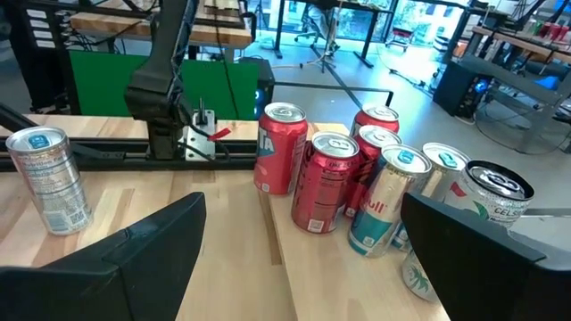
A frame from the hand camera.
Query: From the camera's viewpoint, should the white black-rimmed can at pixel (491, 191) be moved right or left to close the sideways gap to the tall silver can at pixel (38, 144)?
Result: Left.
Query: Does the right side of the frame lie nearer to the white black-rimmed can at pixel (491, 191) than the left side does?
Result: Yes.
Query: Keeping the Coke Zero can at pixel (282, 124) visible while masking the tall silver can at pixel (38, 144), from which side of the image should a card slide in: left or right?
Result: Left.
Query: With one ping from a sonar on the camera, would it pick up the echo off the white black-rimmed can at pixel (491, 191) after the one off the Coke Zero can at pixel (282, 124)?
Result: No.
